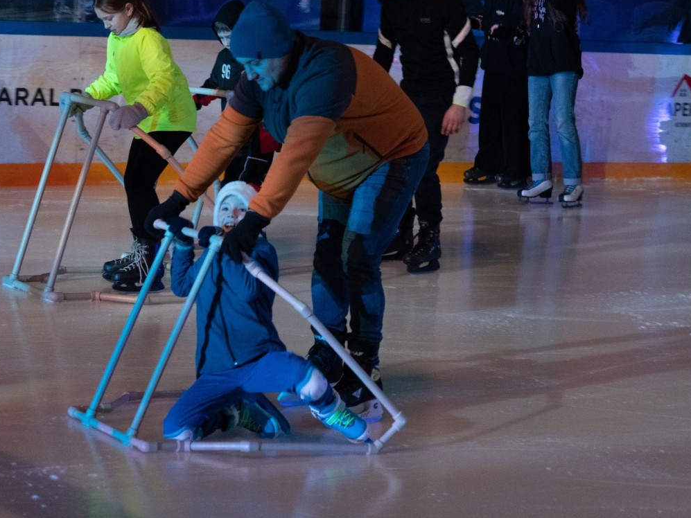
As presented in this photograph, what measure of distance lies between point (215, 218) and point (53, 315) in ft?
10.1

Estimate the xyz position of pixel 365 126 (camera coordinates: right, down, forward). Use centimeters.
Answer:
(6, -40, 660)

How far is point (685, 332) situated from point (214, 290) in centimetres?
374

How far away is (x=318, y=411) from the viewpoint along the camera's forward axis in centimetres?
621

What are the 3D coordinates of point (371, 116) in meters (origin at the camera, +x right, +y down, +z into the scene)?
(0.08, -0.43, 6.59)

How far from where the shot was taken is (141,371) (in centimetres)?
775

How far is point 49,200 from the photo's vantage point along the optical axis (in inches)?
594

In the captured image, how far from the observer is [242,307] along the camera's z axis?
6118mm

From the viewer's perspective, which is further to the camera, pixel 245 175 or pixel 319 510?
pixel 245 175

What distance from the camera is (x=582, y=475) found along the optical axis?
6.10 m

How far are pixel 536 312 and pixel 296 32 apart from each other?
3.92 m

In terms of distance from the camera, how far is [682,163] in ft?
65.7

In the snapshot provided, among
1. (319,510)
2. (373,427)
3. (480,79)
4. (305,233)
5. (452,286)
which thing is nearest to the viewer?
(319,510)

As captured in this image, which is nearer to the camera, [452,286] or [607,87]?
[452,286]

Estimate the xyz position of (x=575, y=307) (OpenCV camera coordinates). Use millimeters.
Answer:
(1082, 230, 10197)

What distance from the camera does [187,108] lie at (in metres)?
10.3

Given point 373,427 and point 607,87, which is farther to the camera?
point 607,87

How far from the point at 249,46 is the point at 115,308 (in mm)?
3894

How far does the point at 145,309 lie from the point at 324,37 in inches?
343

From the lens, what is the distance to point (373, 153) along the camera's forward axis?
6843 millimetres

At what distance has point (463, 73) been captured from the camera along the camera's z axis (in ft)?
35.2

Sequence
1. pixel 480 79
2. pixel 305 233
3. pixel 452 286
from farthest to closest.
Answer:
pixel 480 79 > pixel 305 233 > pixel 452 286

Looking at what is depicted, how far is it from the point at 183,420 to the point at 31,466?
50 cm
